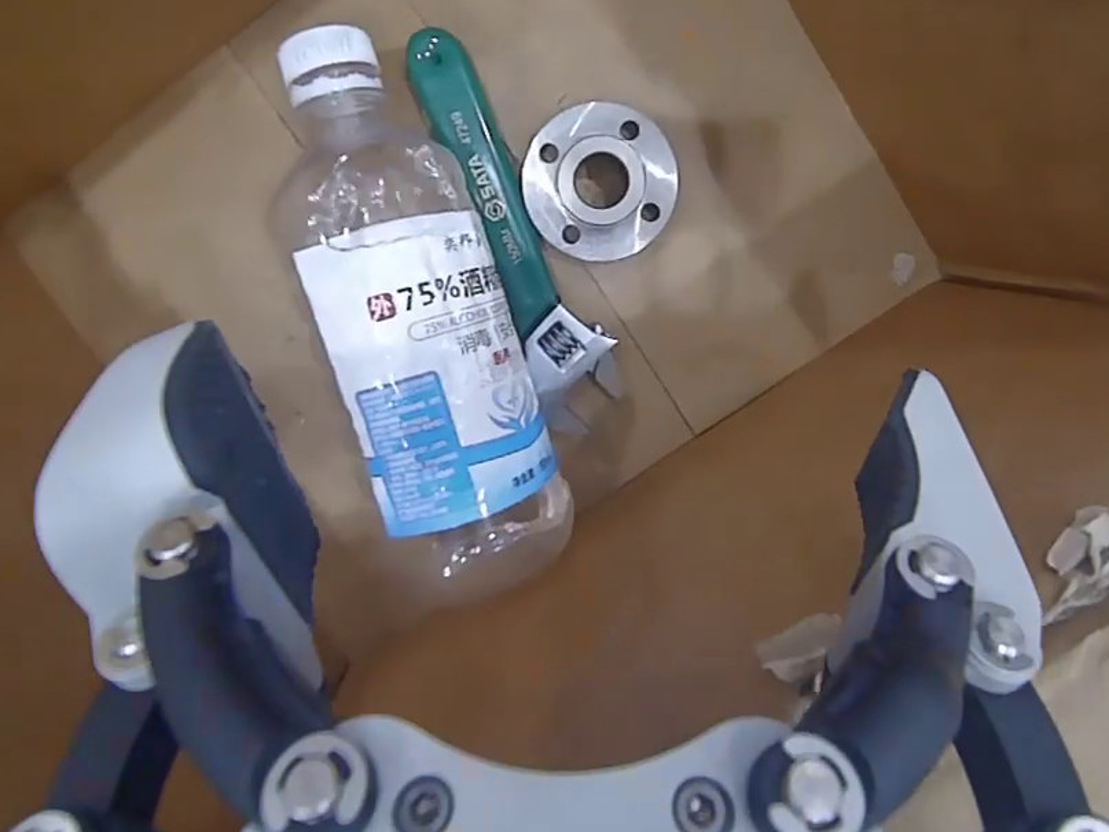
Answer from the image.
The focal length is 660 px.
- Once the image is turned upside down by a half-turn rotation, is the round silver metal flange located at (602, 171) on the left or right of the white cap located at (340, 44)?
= left
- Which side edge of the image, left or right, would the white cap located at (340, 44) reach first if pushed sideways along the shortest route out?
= left
